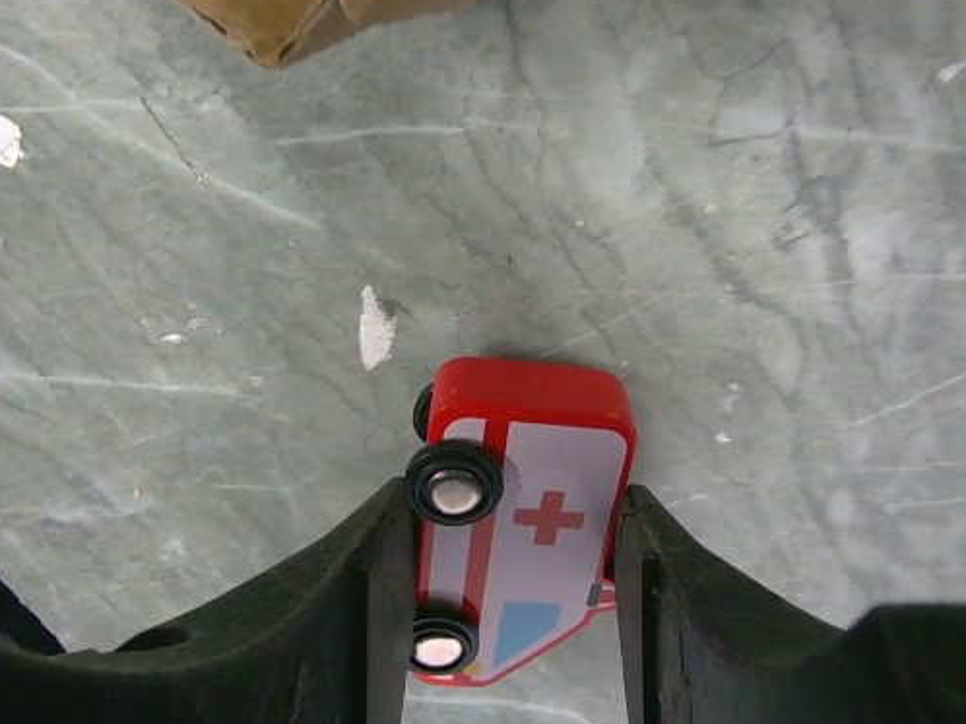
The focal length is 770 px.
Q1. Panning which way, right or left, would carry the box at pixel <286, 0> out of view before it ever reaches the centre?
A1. Right

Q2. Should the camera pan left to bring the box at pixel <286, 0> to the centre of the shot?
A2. Yes

